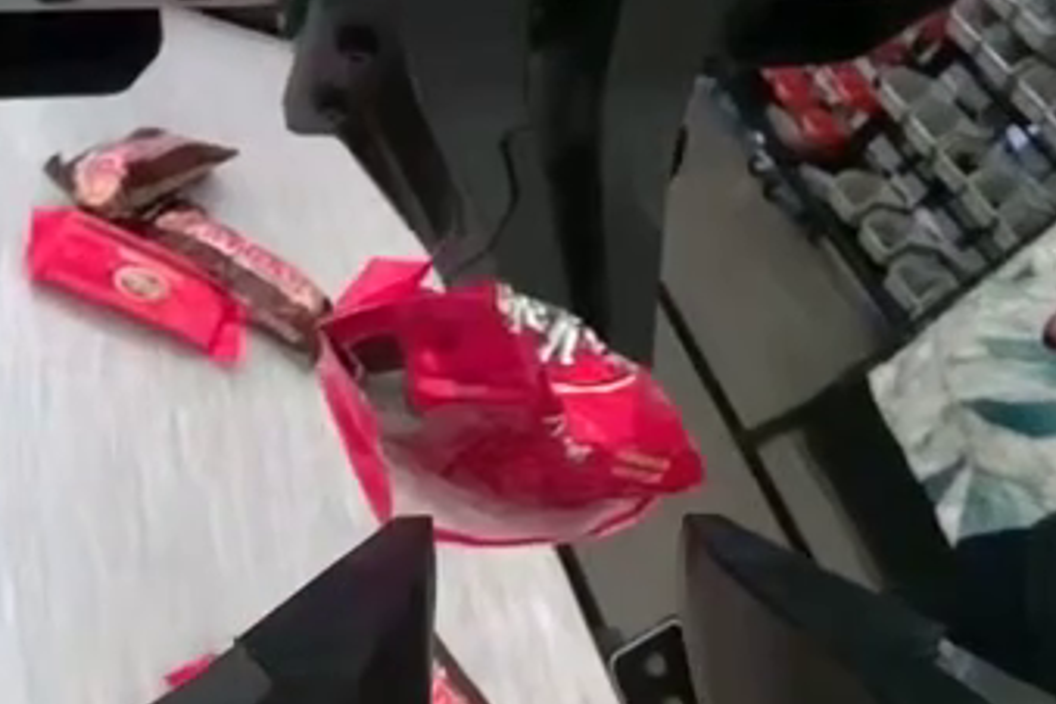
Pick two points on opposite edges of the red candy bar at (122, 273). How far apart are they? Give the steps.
Physical size: about 8.5 cm
Endpoints: (32, 234), (241, 326)
Apparent size = sqrt((241 - 32)^2 + (326 - 234)^2) = 228 px
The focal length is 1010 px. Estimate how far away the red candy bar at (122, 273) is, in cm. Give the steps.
Distance from the camera = focal length * physical size / apparent size = 1010 * 8.5 / 228 = 37.7 cm
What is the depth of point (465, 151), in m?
0.152
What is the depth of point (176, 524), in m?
0.350
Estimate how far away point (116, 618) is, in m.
0.317
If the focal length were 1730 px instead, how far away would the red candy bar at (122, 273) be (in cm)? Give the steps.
Distance from the camera = focal length * physical size / apparent size = 1730 * 8.5 / 228 = 64.5 cm
